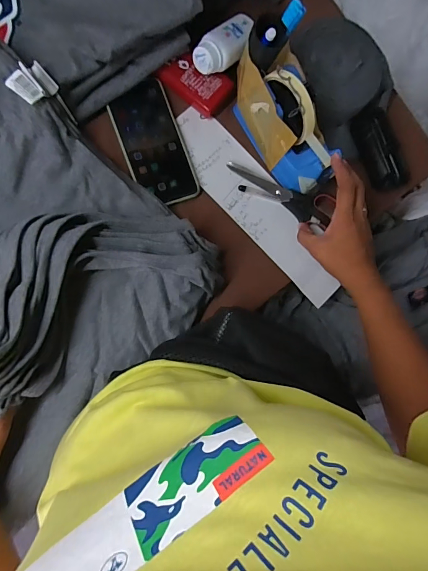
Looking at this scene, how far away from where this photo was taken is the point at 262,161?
48.8 centimetres

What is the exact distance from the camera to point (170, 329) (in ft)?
1.398

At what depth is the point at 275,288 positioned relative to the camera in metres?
0.476

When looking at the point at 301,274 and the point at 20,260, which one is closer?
the point at 20,260

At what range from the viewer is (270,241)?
48.1 centimetres

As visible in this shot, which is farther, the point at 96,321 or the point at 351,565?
the point at 96,321

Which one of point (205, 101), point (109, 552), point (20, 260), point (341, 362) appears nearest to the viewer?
point (109, 552)

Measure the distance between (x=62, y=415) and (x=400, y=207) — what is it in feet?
2.183

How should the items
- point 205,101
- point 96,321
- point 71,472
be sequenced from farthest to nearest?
point 205,101
point 96,321
point 71,472

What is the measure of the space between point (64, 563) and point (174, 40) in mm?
511

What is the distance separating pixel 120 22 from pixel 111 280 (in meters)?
0.291

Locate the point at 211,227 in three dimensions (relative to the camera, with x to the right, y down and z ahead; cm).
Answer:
(-0.3, -7.7, 47.0)

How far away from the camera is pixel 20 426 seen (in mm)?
399

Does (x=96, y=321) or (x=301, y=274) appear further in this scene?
(x=301, y=274)

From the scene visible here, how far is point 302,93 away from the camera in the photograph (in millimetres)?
400

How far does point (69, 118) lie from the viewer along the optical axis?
422 millimetres

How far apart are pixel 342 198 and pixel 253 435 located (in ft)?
1.041

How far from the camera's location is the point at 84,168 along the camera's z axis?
0.427 metres

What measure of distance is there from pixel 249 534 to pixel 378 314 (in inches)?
11.48

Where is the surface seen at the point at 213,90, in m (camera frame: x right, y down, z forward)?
(-0.001, -0.255, 0.466)

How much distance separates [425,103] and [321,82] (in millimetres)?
285

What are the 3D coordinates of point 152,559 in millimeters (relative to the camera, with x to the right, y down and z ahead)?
(-29, 128, 166)

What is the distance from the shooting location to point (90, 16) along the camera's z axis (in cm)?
40.1
